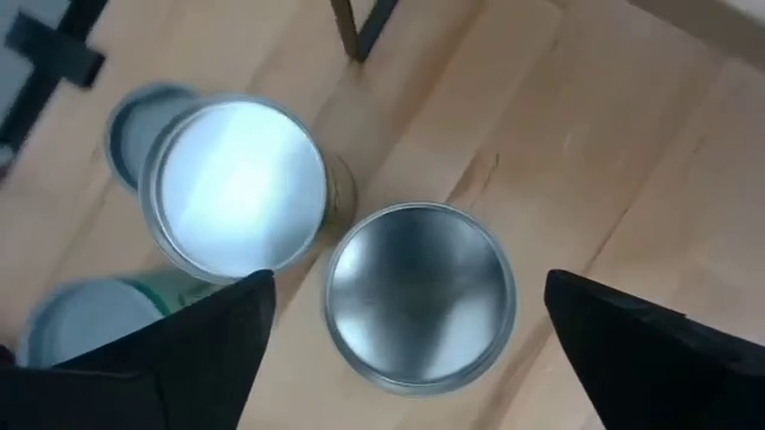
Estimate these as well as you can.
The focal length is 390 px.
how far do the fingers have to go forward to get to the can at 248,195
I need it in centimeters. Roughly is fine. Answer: Around 4 centimeters to go.
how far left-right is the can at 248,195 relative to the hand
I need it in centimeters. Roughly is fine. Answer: Should be 6 centimeters to the left.
